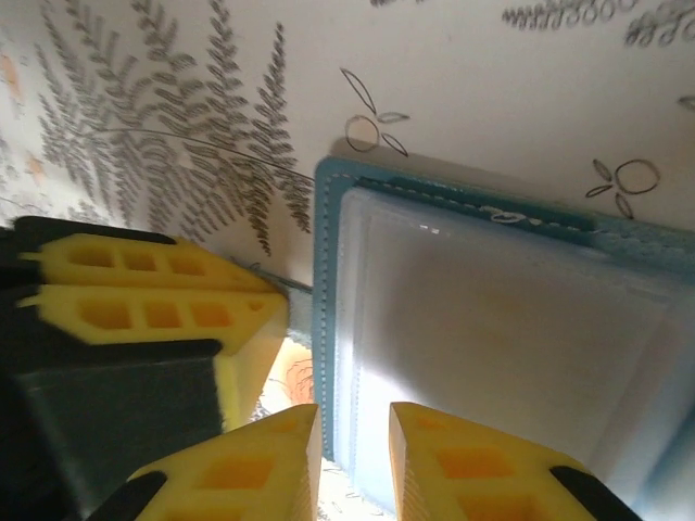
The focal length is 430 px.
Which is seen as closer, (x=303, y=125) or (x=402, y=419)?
(x=402, y=419)

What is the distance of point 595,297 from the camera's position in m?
0.070

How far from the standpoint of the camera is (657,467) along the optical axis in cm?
7.3

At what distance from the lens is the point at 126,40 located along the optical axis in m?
0.127

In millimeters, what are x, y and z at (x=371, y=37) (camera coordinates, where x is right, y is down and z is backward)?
(4, -44, -83)

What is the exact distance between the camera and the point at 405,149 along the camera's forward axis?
0.289 ft

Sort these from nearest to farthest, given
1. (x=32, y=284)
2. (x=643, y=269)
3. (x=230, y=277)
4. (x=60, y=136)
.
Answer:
(x=643, y=269), (x=32, y=284), (x=230, y=277), (x=60, y=136)

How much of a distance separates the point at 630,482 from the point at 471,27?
0.086 meters

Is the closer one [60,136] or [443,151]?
[443,151]

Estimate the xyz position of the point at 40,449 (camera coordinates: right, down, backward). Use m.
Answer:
(-0.062, 0.038, -0.084)

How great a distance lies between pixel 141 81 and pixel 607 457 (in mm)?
154

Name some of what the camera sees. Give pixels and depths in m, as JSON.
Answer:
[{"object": "card holder", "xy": [498, 326], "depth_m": 0.081}]

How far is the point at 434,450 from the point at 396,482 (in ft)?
0.064

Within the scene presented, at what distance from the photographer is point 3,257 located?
9.1cm

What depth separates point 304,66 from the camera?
3.71 inches

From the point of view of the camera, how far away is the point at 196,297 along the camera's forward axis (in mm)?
107

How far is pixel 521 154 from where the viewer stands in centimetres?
7.6

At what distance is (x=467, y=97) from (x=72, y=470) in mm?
107
